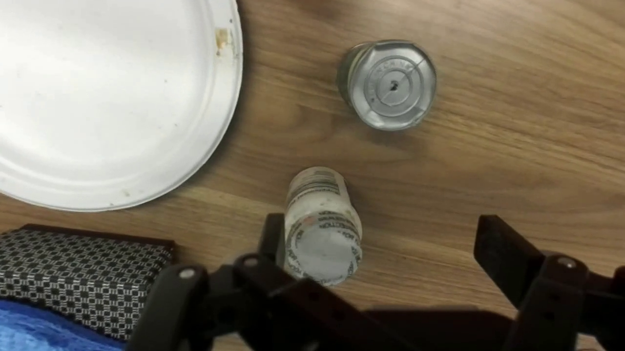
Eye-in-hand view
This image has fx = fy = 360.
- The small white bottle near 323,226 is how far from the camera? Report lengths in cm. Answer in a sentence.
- Seen from the camera, the small white bottle near 323,226 lies at a depth of 18.0 centimeters.
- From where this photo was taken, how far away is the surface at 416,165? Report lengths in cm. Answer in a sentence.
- Along the camera's viewing axis, the surface at 416,165 is 26.1 centimeters out.
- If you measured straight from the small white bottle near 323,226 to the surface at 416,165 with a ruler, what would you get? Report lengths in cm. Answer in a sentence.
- The surface at 416,165 lies at a distance from the small white bottle near 323,226 of about 11.2 centimeters.
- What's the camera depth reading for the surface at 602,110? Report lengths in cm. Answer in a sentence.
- In camera coordinates, the surface at 602,110 has a depth of 25.0 centimeters.
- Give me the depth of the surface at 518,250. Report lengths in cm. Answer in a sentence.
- The z-distance from the camera to the surface at 518,250 is 12.7 centimeters.
